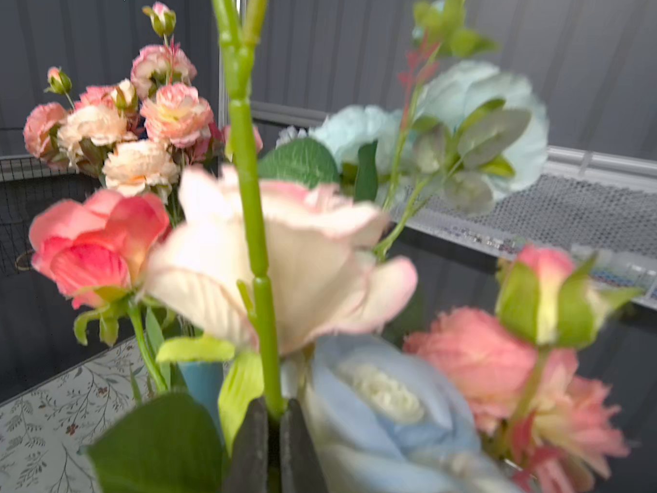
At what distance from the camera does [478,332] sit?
0.140 meters

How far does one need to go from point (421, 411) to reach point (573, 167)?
0.474 meters

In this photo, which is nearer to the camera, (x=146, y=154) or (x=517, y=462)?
(x=517, y=462)

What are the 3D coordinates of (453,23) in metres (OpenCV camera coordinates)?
(0.066, -0.115, 0.187)

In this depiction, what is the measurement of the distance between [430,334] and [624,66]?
1.560 feet

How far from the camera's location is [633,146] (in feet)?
1.498

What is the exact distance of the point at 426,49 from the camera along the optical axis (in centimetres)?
18.9

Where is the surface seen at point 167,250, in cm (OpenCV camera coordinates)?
(-4.4, 0.1, 8.3)

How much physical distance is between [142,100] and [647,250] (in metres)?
0.601

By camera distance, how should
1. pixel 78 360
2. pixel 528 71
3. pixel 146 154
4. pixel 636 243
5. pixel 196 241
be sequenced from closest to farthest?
1. pixel 196 241
2. pixel 146 154
3. pixel 636 243
4. pixel 528 71
5. pixel 78 360

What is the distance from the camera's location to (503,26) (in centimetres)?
48.1

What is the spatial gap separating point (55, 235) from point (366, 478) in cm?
16.3

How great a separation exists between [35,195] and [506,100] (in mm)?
652

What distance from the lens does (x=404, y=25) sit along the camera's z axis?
541 mm

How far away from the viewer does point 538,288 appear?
0.380ft

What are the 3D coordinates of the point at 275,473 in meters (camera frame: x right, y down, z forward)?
(-0.013, 0.050, 0.078)

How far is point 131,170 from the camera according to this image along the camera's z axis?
0.305 metres

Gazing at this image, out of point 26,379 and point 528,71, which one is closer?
point 528,71

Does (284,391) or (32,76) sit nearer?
(284,391)

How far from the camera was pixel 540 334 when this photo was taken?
115mm

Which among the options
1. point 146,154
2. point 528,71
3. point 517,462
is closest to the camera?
point 517,462

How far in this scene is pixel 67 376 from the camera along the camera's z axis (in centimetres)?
56.0

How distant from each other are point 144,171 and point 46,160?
18.7 centimetres
